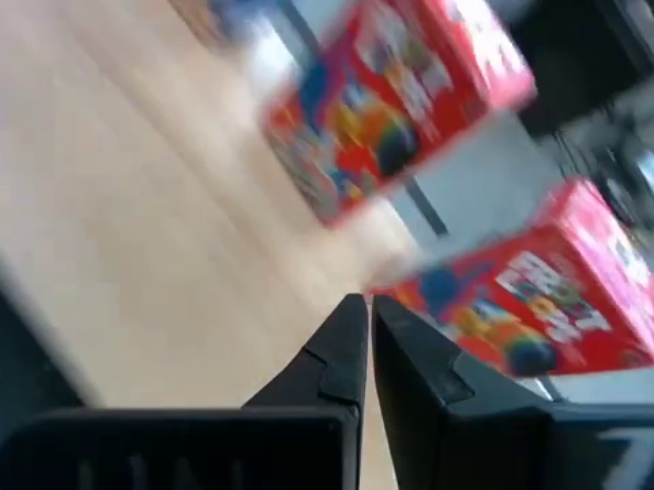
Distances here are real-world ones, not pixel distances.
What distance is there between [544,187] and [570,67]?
0.555m

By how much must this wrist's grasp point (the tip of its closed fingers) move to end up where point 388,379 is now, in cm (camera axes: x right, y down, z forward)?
(-0.2, 0.7, -2.3)

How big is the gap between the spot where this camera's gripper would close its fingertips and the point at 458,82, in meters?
0.105

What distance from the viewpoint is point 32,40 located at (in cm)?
20.4

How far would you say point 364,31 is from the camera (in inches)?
7.24

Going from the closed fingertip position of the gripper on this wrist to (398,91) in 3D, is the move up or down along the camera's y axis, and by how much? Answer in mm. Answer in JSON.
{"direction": "up", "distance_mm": 83}

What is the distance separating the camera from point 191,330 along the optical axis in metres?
0.202

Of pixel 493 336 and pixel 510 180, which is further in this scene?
pixel 510 180

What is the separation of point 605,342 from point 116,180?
0.221 metres

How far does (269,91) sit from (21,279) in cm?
15.9

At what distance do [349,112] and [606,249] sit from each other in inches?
4.87

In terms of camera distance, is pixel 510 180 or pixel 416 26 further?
pixel 510 180

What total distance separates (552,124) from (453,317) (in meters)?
2.310

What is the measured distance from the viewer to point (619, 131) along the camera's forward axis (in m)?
2.655

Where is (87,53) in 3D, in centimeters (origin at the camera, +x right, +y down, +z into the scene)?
(-11.4, -9.1, 21.5)

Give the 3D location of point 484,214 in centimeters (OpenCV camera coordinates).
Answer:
(66.3, -12.9, 186.6)

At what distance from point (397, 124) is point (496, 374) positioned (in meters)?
0.144

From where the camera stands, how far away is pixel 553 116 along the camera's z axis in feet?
7.068

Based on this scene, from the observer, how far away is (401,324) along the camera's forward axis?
0.087m

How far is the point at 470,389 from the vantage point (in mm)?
63

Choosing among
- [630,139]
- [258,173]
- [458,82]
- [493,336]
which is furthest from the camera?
[630,139]

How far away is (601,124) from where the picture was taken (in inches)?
103.74

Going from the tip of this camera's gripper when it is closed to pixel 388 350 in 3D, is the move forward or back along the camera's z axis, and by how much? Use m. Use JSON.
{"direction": "back", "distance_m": 0.023}

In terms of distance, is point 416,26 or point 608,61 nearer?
point 416,26

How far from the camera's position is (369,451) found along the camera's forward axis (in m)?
0.229

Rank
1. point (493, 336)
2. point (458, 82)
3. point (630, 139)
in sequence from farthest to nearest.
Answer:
point (630, 139)
point (493, 336)
point (458, 82)

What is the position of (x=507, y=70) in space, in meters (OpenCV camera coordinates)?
(0.070, -0.068, 0.171)
